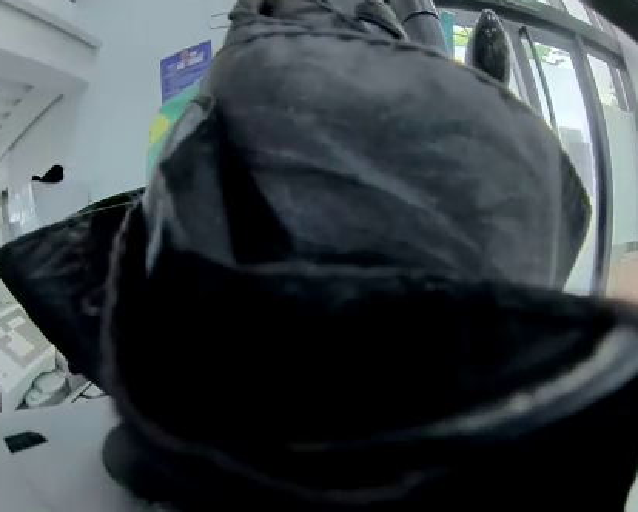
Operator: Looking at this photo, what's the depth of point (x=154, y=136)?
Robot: ~194 mm
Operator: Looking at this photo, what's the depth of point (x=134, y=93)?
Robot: ~906 mm
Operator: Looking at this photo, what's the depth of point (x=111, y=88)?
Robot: ~897 mm
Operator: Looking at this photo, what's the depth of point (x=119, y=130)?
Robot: ~953 mm
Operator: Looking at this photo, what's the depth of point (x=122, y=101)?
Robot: ~915 mm
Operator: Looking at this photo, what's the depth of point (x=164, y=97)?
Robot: ~913 mm
